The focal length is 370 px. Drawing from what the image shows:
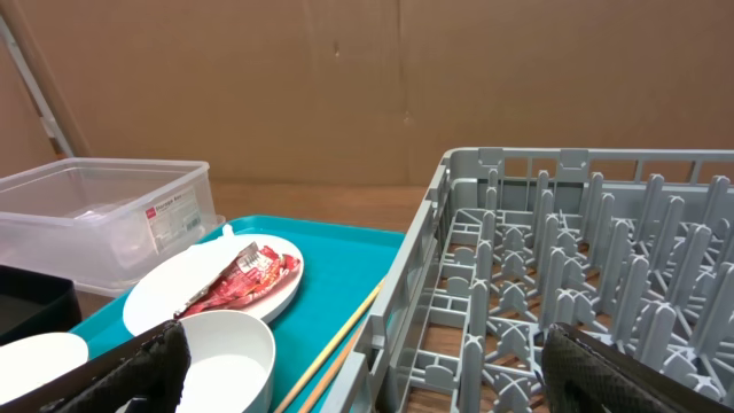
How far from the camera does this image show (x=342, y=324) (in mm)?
353

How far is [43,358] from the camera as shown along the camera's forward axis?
302 mm

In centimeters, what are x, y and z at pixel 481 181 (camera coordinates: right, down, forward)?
(15.0, -3.0, 47.5)

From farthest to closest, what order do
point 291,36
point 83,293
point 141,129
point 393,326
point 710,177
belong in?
point 141,129
point 291,36
point 83,293
point 710,177
point 393,326

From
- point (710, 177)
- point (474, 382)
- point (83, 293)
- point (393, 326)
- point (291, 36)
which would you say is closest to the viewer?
point (474, 382)

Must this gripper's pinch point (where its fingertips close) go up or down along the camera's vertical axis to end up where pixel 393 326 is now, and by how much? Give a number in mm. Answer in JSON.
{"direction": "down", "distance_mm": 45}

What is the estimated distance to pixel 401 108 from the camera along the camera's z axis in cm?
58.3

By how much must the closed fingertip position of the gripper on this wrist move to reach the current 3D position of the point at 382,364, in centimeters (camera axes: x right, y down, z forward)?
(1.1, 6.1, 12.8)

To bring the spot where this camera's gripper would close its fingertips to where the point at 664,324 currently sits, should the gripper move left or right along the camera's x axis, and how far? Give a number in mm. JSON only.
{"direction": "right", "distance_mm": 173}

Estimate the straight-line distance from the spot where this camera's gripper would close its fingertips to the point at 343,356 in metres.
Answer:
0.239

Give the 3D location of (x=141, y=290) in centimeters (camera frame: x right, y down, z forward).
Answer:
(-24.2, 9.4, 40.3)

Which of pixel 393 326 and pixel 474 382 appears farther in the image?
pixel 393 326

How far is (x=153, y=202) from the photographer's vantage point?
0.429 metres

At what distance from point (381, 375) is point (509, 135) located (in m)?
0.441

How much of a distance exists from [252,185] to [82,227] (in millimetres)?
353

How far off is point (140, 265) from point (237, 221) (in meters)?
0.142

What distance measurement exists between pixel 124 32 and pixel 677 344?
894 mm

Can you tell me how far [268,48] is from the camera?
605mm

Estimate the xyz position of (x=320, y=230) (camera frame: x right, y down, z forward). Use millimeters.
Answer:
(-59, 34, 506)

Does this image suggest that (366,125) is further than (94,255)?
Yes

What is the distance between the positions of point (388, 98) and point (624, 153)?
0.324m

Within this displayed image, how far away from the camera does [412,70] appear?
0.552m

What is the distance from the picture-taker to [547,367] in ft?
0.305

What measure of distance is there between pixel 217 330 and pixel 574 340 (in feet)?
0.971

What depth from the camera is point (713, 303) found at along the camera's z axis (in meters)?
0.254

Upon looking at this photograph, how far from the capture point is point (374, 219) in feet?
1.792
